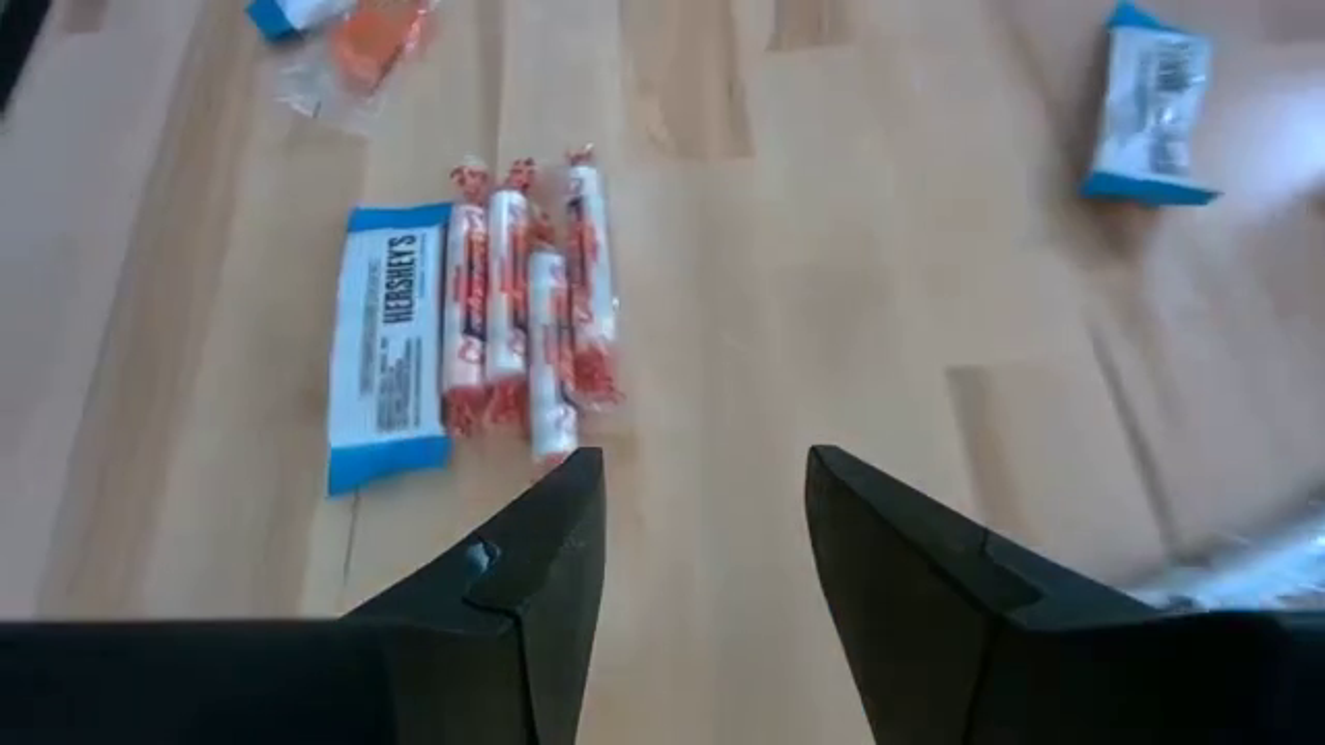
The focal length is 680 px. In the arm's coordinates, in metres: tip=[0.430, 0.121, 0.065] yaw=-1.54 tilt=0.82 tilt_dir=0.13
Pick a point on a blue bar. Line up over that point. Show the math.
Blue bar: at (390, 340)
Spot straight below the gripper: (728, 562)
Gap right in the picture ≈ -0.093 m
Gap up in the picture ≈ 0.060 m
Picture right, in the arm's axes = (cos(yaw), sin(yaw)) = (cos(-1.54), sin(-1.54)) = (0.031, -1.000)
Picture up, in the arm's axes = (-sin(yaw), cos(yaw)) = (1.000, 0.031)
Move = gap right × picture right + gap up × picture up = -0.093 × (0.031, -1.000) + 0.060 × (1.000, 0.031) = (0.057, 0.095) m
Target = tip + move = (0.430, 0.121) + (0.057, 0.095) = (0.487, 0.216) m
Distance to move = √(0.057² + 0.095²) = 0.111 m
Lined up before moving (within 0.02 m)? 0.111 ≥ 0.02, so no
